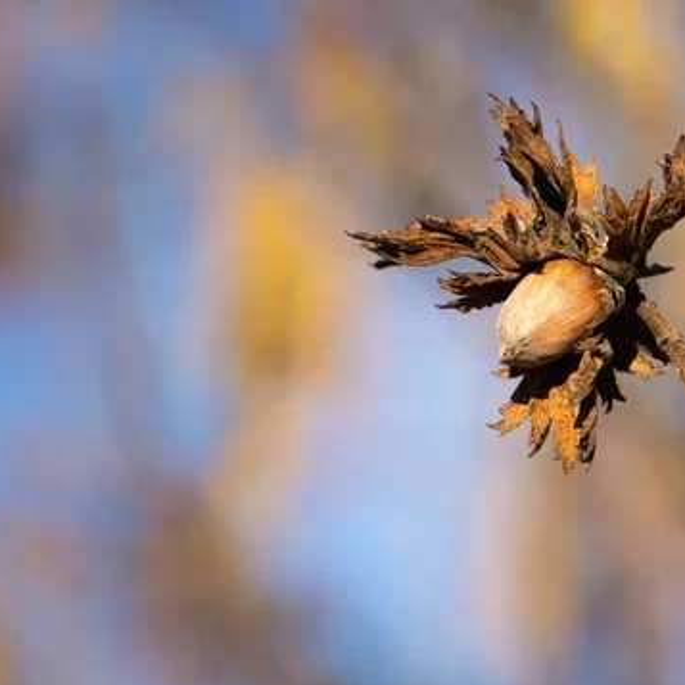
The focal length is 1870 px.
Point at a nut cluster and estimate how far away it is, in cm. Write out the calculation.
Location: (555, 277)
Endpoints: (536, 108), (570, 469)
Span in the image = sqrt((570 - 536)^2 + (469 - 108)^2) = 363 px
True span ≈ 4.6 cm
Depth = focal length * true span / span in the image = 1870 * 4.6 / 363 = 23.7 cm
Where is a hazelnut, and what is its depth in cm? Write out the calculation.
Location: (553, 313)
Endpoints: (499, 352), (603, 277)
Span in the image = sqrt((603 - 499)^2 + (352 - 277)^2) = 128 px
True span ≈ 1.6 cm
Depth = focal length * true span / span in the image = 1870 * 1.6 / 128 = 23.4 cm
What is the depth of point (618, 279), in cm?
23.4
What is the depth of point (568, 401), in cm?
23.5
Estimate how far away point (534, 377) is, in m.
0.244
